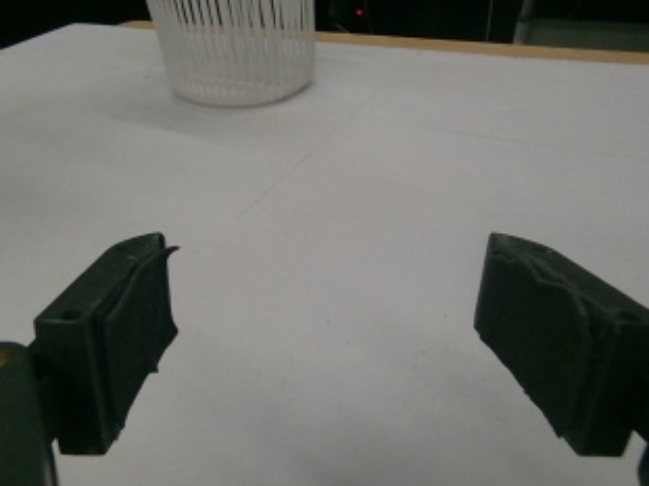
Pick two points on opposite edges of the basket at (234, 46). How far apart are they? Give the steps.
Actual size ~ 11.6 cm
Edges: (163, 54), (314, 54)
Size in pixels = 314 - 163 = 151 px
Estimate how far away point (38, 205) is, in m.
0.269
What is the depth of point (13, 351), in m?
0.068
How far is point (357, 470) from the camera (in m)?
0.135
